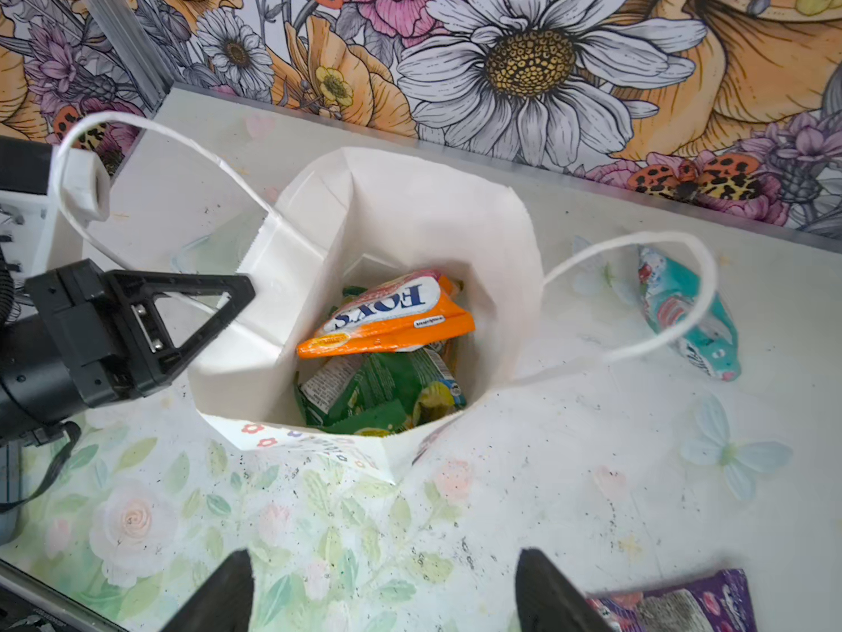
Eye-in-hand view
Report the depth value at the purple packet at (x=687, y=623). Report lengths in mm. A rough figure will do. Answer in a sentence. The distance between the lens and the purple packet at (x=687, y=623) is 368 millimeters.
Looking at the image, how far left or right of the fingertips is the purple packet at (x=687, y=623) (mm)? A rough figure will do. Answer in a sentence. Measured sideways from the fingers, the position of the purple packet at (x=687, y=623) is 298 millimeters right.
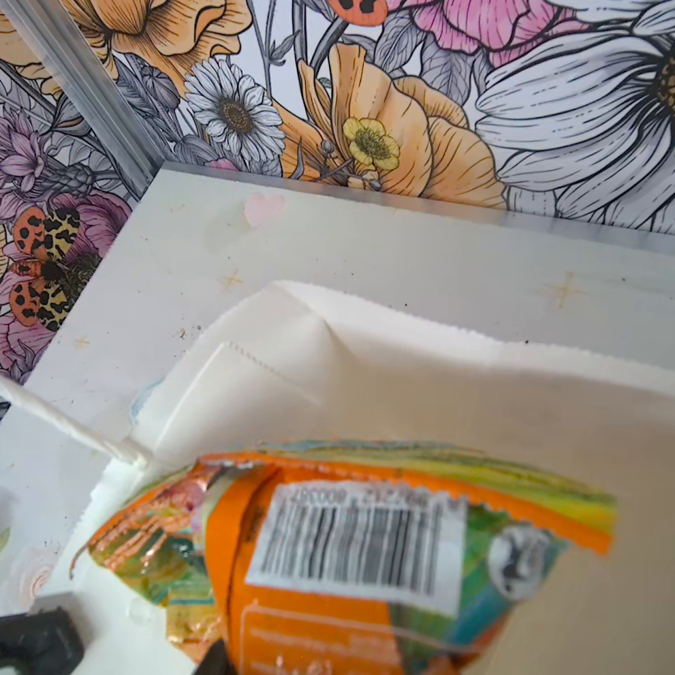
Report the depth value at the orange snack packet at (x=330, y=650). Report lengths in mm. A rough figure will do. Answer in a sentence. The distance between the lens and the orange snack packet at (x=330, y=650) is 71 millimeters.
Looking at the image, how far left or right of the fingertips is the orange snack packet at (x=330, y=650) (mm)? A rough figure will do. Answer in a sentence. Measured sideways from the fingers, the position of the orange snack packet at (x=330, y=650) is 4 millimeters right.
